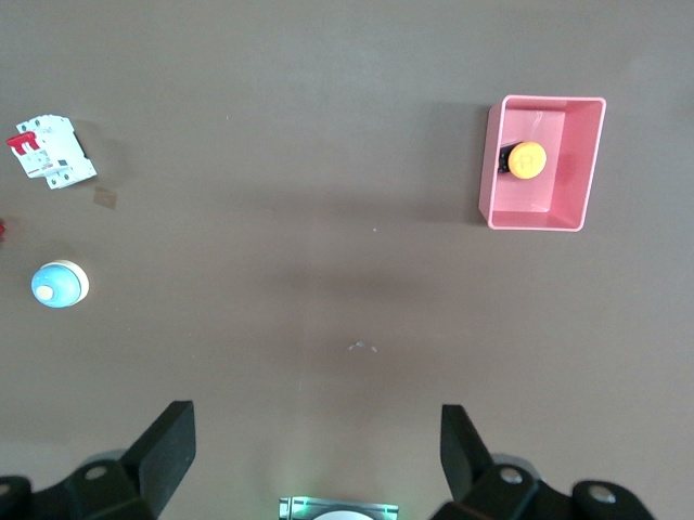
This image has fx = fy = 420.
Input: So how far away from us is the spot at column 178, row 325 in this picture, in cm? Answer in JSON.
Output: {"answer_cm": 60}
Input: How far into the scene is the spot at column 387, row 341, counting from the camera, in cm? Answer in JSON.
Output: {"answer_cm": 60}
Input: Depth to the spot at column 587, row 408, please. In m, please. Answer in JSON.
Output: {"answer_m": 0.63}
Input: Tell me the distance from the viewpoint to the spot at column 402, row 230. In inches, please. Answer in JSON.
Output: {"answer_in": 22}
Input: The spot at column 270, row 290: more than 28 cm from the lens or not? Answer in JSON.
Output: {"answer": true}
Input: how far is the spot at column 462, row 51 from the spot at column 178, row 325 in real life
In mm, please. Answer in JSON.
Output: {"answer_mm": 518}
